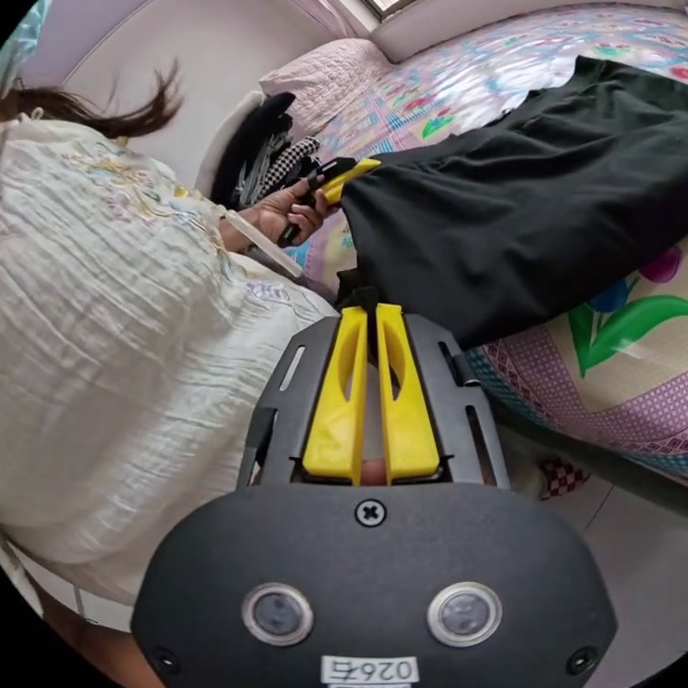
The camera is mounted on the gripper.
closer one (pixel (340, 427), pixel (230, 166)):
pixel (340, 427)
closer one (pixel (246, 105), pixel (330, 469)):
pixel (330, 469)
closer one (pixel (245, 519), pixel (311, 92)):
pixel (245, 519)
depth at pixel (432, 120):
46.9 centimetres
line length pixel (432, 120) to pixel (340, 427):
72.6 centimetres
